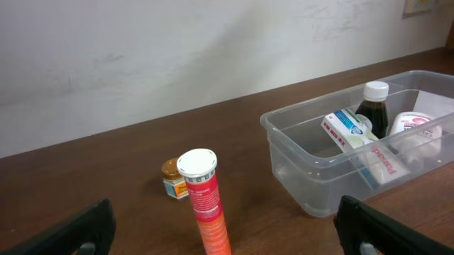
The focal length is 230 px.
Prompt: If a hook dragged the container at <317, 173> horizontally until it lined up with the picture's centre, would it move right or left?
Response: left

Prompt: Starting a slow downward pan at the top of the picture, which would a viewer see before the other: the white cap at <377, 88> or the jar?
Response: the white cap

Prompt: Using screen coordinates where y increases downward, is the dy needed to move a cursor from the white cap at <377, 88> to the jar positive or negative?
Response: positive

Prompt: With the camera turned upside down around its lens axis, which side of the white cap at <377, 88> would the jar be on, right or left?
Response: right

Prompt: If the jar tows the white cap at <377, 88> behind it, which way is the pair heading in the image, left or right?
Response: left

